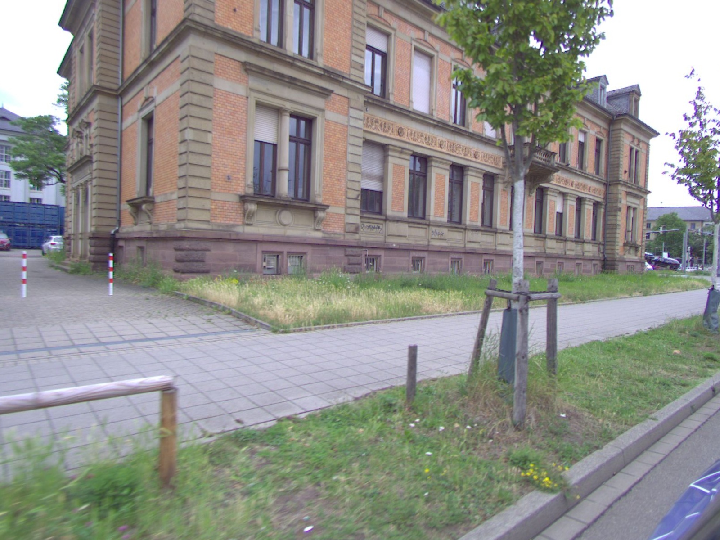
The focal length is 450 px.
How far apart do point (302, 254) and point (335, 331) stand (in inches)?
262

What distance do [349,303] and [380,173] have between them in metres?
9.68

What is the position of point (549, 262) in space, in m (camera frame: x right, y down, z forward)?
(10.85, -0.42, 26.05)

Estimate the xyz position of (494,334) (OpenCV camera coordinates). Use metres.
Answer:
(2.32, 1.07, 7.82)

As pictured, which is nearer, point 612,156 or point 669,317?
point 669,317

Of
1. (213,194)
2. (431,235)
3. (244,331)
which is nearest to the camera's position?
(244,331)

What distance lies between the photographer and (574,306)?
42.7 feet

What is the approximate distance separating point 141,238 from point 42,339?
8838 millimetres

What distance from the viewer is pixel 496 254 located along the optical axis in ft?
73.2

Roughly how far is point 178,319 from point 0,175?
241 feet

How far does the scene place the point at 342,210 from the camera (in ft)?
48.5

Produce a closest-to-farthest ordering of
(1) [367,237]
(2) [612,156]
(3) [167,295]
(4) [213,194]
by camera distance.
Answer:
(3) [167,295]
(4) [213,194]
(1) [367,237]
(2) [612,156]

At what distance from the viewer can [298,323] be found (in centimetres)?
742

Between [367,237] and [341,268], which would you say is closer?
[341,268]

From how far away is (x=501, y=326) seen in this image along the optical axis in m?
8.70

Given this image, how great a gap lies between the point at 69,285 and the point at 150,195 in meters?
3.40

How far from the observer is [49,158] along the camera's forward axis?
37031 millimetres

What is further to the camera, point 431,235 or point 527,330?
point 431,235

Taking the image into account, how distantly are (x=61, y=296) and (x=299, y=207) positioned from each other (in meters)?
6.66

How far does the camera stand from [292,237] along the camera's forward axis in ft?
43.7

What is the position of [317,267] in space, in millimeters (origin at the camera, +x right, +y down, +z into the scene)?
(-1367, -75, 14101)

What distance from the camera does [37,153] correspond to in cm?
3859

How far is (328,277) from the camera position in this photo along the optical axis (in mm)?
11586
